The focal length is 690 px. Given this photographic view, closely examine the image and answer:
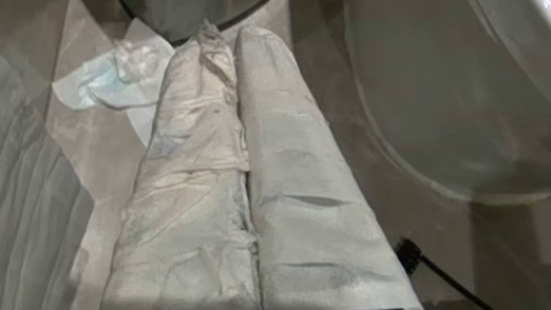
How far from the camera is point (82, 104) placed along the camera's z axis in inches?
29.78

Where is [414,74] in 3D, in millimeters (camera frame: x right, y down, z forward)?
(125, -75, 655)

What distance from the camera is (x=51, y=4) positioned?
720 mm

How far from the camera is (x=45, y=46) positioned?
28.32 inches

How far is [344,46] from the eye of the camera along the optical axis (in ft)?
2.666

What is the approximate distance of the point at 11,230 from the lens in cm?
34.6

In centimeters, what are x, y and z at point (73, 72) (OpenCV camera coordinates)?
(-23.4, -9.5, 76.6)

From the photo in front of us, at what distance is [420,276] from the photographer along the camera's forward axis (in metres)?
0.729

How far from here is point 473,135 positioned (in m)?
0.621

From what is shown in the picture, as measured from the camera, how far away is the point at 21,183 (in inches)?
13.66

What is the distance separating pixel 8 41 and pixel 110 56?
18.9cm

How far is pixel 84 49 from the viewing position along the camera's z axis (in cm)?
77.8

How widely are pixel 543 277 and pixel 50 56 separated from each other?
562 millimetres

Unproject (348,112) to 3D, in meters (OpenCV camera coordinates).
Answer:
(0.078, -0.048, 0.784)
